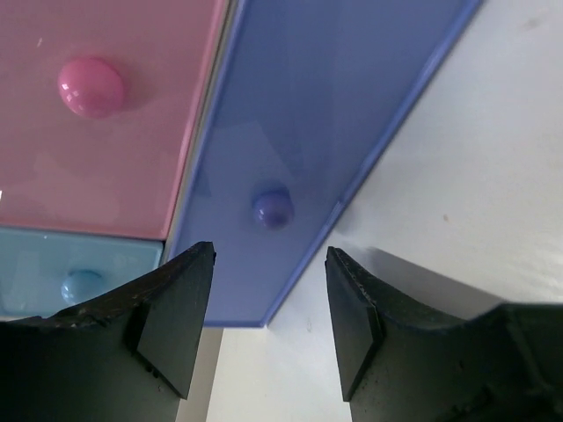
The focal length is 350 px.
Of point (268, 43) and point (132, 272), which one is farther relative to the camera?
point (132, 272)

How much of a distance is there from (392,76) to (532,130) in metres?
0.055

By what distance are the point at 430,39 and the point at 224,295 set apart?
170 millimetres

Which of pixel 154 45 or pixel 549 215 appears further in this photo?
pixel 154 45

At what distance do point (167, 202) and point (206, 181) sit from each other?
0.024m

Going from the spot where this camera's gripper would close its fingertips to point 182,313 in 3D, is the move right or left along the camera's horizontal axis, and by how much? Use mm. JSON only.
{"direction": "left", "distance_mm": 25}

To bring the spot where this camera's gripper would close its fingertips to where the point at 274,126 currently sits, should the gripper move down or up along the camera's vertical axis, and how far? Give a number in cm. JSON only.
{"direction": "up", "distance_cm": 5.2}

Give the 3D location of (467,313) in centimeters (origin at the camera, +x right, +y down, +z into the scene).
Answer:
(5.7, 3.0, 10.5)

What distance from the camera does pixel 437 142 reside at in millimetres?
127

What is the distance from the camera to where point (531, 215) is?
0.304ft

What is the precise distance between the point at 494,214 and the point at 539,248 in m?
0.016

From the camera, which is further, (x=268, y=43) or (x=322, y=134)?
(x=322, y=134)

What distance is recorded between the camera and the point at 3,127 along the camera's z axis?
4.77 inches

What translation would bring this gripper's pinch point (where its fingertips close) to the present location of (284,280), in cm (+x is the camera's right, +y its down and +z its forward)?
(0.8, 2.4, 6.5)

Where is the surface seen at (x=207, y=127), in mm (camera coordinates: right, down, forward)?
(-28, -33, 131)

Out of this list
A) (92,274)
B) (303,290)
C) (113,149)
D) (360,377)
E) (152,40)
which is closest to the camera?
(360,377)

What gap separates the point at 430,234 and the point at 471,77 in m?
0.056

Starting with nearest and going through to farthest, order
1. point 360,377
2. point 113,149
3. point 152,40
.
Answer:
point 360,377 < point 152,40 < point 113,149

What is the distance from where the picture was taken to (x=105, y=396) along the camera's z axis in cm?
6.5

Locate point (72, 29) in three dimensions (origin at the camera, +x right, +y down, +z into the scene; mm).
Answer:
(-66, -58, 108)

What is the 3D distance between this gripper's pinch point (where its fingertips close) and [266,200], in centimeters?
2.4

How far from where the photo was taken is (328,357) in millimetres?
172

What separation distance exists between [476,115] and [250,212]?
0.332 ft

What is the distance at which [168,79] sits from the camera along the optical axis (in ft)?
0.401

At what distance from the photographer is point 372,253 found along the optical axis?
0.500 ft

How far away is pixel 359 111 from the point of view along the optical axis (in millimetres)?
140

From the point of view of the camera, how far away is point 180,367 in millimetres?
106
